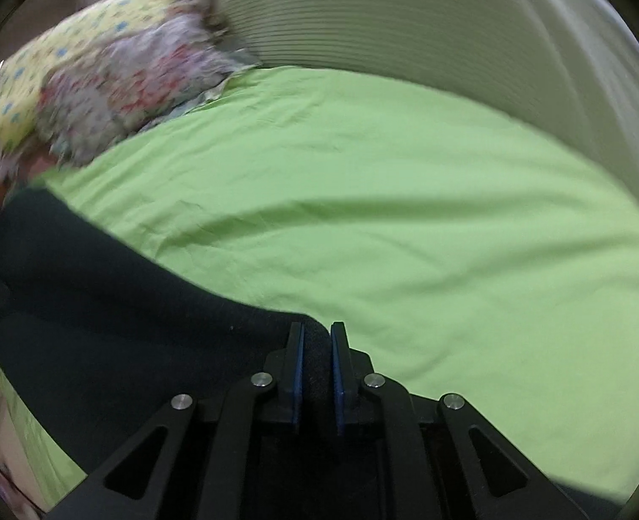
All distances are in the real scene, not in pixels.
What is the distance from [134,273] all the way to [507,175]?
0.289 metres

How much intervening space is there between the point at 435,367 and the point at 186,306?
0.142 m

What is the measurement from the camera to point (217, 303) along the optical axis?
13.9 cm

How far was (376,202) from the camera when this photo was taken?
0.575 ft

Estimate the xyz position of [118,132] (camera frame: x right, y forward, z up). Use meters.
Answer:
(-0.383, 0.344, 0.245)

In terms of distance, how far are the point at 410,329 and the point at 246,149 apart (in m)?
0.222

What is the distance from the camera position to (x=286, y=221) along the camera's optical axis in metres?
0.181

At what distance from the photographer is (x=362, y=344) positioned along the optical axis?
5.22 inches

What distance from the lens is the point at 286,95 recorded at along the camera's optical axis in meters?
0.292

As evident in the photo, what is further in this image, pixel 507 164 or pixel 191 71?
pixel 191 71

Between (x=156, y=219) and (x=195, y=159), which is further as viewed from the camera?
(x=195, y=159)

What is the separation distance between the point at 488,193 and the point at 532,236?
0.048 meters

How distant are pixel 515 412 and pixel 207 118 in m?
0.447

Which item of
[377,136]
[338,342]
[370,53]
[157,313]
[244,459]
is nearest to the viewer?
[244,459]

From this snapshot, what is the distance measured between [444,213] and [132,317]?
21.7 centimetres

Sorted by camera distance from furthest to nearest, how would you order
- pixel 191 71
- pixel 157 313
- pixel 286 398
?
pixel 191 71, pixel 157 313, pixel 286 398

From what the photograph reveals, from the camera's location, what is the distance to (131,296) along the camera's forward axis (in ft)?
0.431

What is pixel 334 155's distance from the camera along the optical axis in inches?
8.26

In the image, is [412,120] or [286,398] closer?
[286,398]

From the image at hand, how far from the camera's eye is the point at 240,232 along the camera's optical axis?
0.181 m

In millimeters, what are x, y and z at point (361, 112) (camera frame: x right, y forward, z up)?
(44, 239, 153)

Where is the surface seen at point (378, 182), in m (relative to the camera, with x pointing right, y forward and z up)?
(0.043, 0.184, 0.057)

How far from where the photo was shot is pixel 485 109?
218mm
